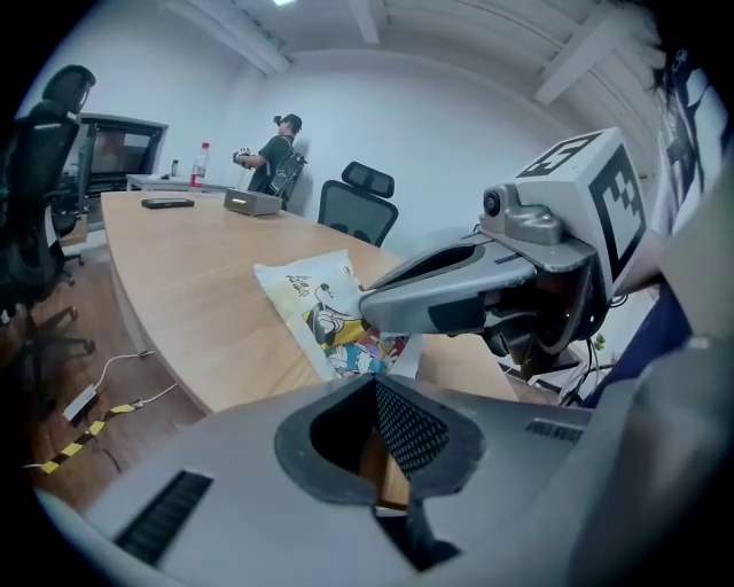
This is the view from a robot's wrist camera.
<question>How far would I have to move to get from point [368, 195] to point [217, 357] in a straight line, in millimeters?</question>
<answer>About 1194 mm apart.</answer>
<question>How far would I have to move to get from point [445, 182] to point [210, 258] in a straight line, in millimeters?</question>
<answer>About 1660 mm apart.</answer>
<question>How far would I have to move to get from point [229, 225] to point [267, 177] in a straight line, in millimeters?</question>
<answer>About 1352 mm apart.</answer>
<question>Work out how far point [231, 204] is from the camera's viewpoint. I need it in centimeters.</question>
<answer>Roughly 43.4 cm.</answer>
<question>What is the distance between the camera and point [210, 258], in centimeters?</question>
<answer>It's about 17.7 cm away.</answer>
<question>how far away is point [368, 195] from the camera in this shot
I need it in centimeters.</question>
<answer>The camera is 106.3 cm from point [368, 195].</answer>
